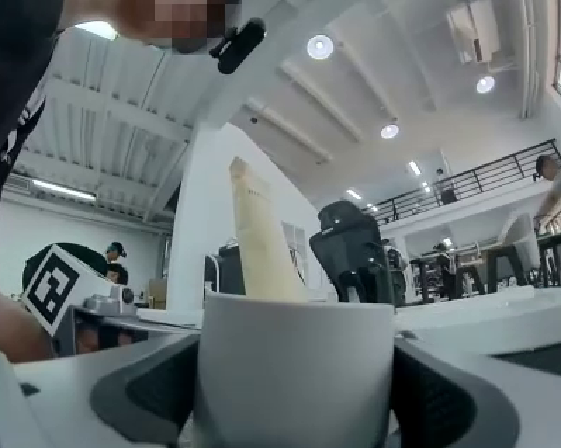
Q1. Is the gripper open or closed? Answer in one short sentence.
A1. The gripper is open, with its fingers on either side of the cup.

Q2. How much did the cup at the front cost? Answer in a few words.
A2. The photo can't show that.

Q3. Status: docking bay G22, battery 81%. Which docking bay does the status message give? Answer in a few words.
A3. Docking bay G22

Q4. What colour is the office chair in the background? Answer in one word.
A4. Black

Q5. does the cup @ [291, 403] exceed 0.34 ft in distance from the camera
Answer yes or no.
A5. No.

